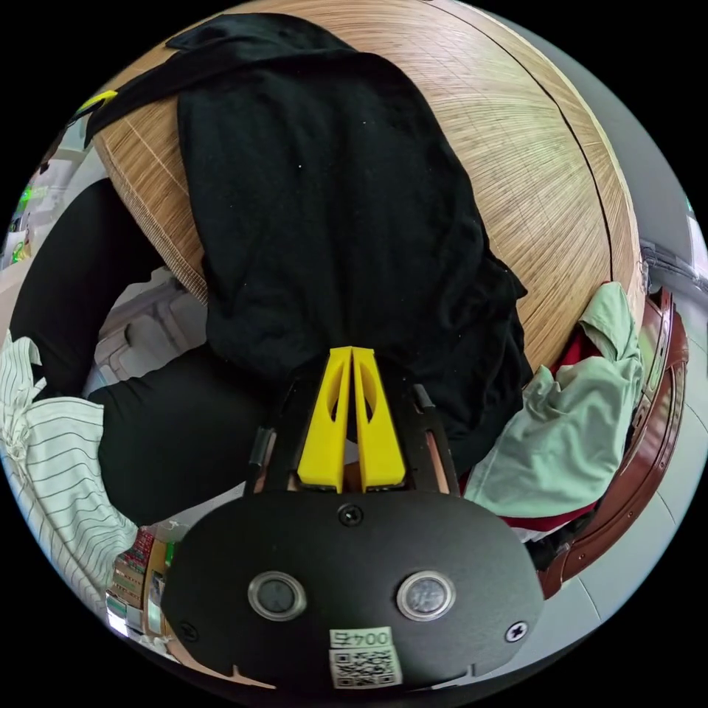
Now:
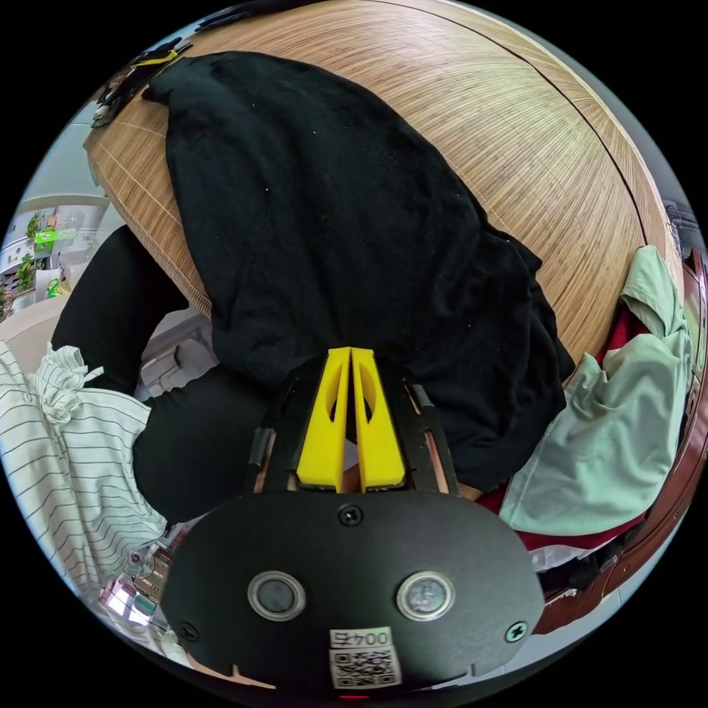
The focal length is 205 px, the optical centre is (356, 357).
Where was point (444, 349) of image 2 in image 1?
[438, 355]
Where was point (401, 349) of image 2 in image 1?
[402, 352]
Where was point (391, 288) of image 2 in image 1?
[403, 295]
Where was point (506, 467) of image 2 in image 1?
[471, 456]
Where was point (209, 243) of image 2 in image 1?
[221, 211]
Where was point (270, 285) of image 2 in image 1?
[286, 272]
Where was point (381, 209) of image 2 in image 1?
[409, 218]
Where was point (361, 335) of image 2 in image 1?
[367, 335]
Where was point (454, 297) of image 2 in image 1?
[454, 311]
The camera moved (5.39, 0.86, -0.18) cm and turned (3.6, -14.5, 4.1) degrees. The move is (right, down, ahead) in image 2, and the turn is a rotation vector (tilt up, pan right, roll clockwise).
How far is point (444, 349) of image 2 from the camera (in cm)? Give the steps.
Match in image 1: (438, 355)
Lens distortion: small
Corrected for the turn = (438, 355) rotated by (-3.6, 14.5, -4.1) degrees = (507, 360)
Parallax in x = 507 - 444 = 63 px
Pixels from centre = 507 - 356 = 151 px
Depth = (focal length * move right - pixels from centre * move ahead) / parallax = (205 * 5.39 - 151 * (-0.18)) / 63 = (1104.95 - (-27.18)) / 63 = 1132.13 / 63 = 18.0 cm
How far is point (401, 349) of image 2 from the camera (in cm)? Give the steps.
Match in image 1: (402, 352)
Lens distortion: small
Corrected for the turn = (402, 352) rotated by (-3.6, 14.5, -4.1) degrees = (461, 360)
Parallax in x = 461 - 401 = 60 px
Pixels from centre = 461 - 356 = 105 px
Depth = (focal length * move right - pixels from centre * move ahead) / parallax = (205 * 5.39 - 105 * (-0.18)) / 60 = (1104.95 - (-18.9)) / 60 = 1123.85 / 60 = 18.7 cm
